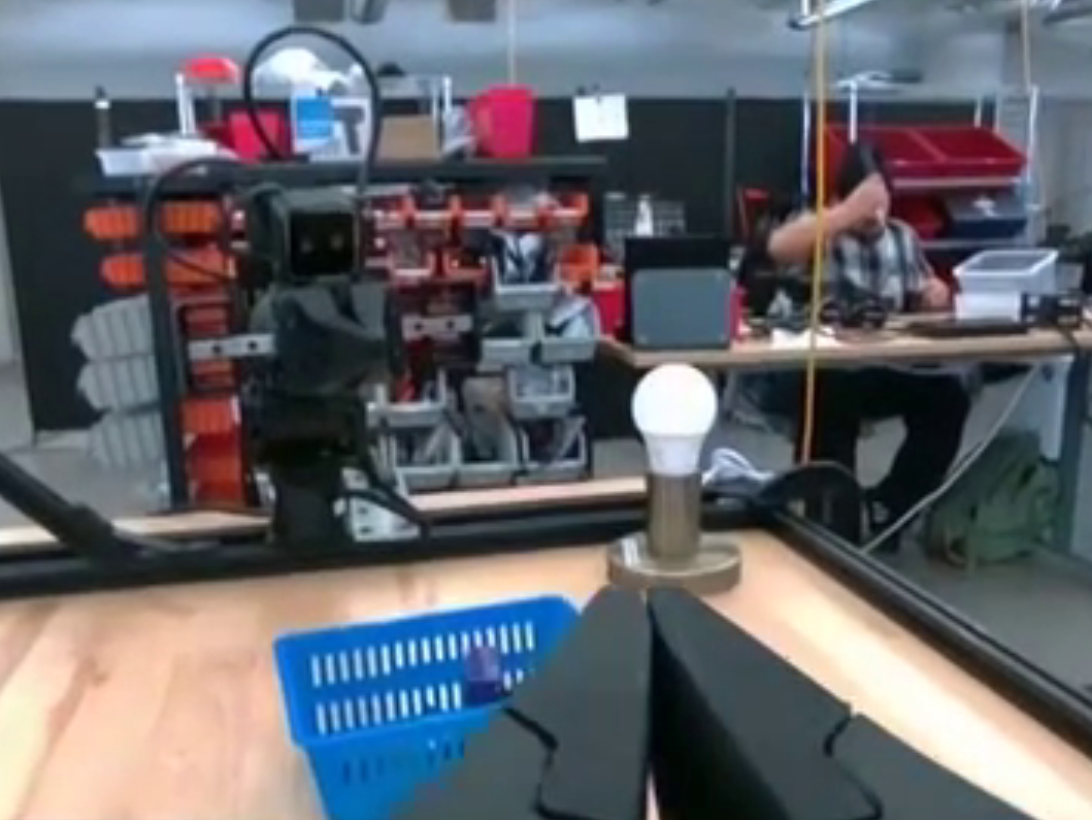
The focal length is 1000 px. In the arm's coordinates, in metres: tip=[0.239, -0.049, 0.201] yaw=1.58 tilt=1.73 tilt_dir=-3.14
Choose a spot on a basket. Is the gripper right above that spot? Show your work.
Basket: pixel (369, 676)
Where the gripper would land: below the image
Offset right in the image ≈ -0.103 m
Offset up in the image ≈ 0.371 m
Image right, in the arm's axes = (cos(yaw), sin(yaw)) = (cos(1.58), sin(1.58)) = (-0.009, 1.000)
Image up, in the arm's axes = (-sin(yaw), cos(yaw)) = (-1.000, -0.009)
Move = offset right × image right + offset up × image up = -0.103 × (-0.009, 1.000) + 0.371 × (-1.000, -0.009) = (-0.370, -0.106) m
Goal = tip + move = (0.239, -0.049) + (-0.370, -0.106) = (-0.131, -0.155) m
Length of the move = √((-0.370)² + (-0.106)²) = 0.385 m
Lined up (within 0.02 m)? 0.385 ≥ 0.02, so no
